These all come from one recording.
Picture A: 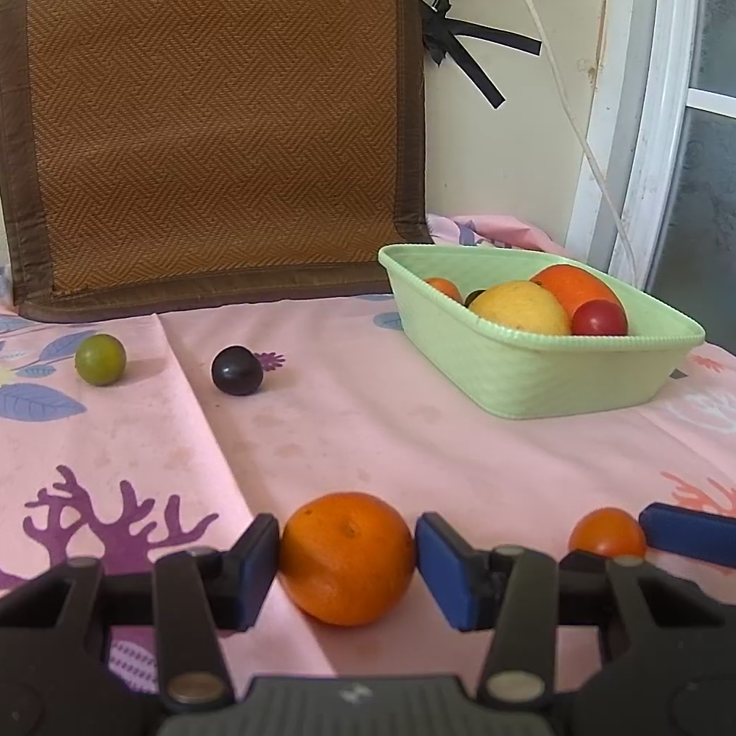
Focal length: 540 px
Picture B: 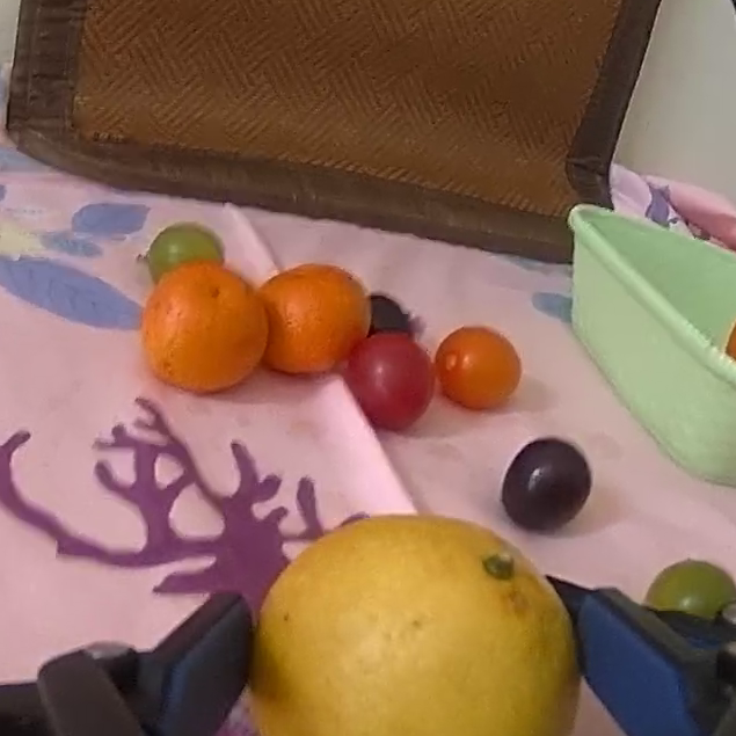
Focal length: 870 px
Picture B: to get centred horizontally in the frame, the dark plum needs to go left.
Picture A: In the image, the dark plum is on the left.
